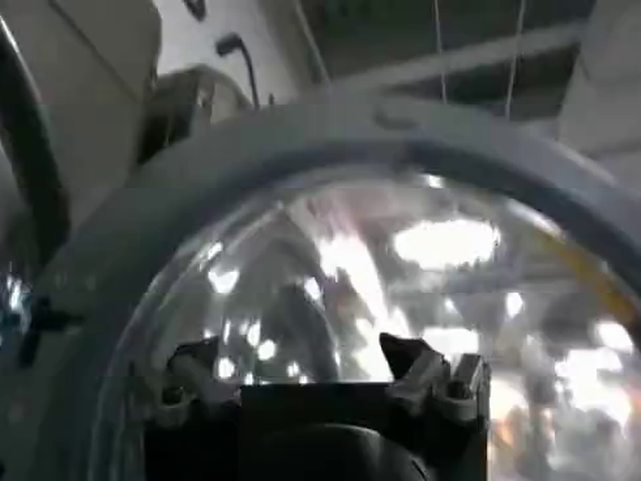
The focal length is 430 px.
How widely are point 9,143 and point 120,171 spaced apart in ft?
0.388

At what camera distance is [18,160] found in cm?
30.2

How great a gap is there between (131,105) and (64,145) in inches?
4.38

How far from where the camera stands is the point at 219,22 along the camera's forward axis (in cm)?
254.9

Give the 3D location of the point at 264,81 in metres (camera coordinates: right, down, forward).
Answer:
(-0.426, -1.190, 3.223)

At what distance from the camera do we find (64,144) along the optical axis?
1.117 feet

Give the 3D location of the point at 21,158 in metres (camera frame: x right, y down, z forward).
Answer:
(-0.223, -0.061, 0.303)

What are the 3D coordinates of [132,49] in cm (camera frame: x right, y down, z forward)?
(-19.8, -20.2, 44.0)

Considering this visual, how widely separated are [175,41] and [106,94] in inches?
74.66

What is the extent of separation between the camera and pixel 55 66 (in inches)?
13.32

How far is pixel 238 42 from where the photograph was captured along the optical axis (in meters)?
2.813

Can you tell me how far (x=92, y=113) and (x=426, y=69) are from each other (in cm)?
451.3

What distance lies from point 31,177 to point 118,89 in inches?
5.79

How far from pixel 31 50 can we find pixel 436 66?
457.3 cm

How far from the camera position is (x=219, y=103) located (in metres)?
0.590

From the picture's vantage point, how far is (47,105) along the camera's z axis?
12.85 inches

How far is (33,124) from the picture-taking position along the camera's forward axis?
306 millimetres

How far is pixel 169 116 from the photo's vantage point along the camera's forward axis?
1.844 feet
